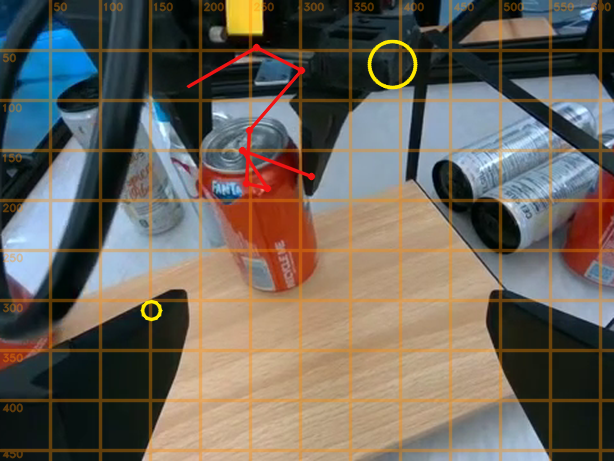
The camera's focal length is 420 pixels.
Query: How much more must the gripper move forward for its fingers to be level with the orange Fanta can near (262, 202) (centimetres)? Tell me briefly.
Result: 14.0 centimetres in the pointing direction.
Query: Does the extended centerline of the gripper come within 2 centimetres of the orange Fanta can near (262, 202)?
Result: nope
